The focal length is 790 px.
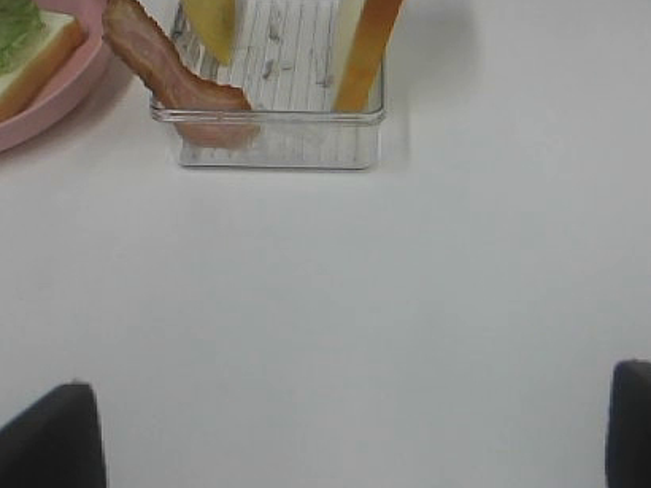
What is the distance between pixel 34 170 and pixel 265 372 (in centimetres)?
20.3

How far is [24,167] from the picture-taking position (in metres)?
0.485

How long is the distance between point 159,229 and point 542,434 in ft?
0.761

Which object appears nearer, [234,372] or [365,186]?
[234,372]

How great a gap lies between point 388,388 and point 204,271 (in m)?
0.121

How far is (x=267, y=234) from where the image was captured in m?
0.447

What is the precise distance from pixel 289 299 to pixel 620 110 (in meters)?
0.246

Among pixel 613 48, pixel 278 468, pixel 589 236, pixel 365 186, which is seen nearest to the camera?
pixel 278 468

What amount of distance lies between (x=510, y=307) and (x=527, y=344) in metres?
0.022

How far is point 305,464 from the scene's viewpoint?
0.363 metres

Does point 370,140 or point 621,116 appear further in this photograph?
point 621,116

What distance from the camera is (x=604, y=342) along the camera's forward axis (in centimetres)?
39.6

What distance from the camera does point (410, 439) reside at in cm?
36.8

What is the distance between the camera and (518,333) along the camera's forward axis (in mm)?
401

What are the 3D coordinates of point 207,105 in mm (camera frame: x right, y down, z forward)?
(-68, -79, 453)

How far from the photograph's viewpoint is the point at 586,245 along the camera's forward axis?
17.04 inches

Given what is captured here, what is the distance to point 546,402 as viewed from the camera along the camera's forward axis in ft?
1.236

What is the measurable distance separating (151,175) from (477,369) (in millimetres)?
224

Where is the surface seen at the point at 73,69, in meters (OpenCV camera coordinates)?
(-0.167, -0.116, 0.531)

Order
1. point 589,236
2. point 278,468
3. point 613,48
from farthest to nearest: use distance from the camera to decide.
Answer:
1. point 613,48
2. point 589,236
3. point 278,468

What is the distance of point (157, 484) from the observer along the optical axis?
1.184ft

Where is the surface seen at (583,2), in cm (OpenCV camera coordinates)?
(18.6, -17.4, 56.5)

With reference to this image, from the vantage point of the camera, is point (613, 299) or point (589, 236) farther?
point (589, 236)
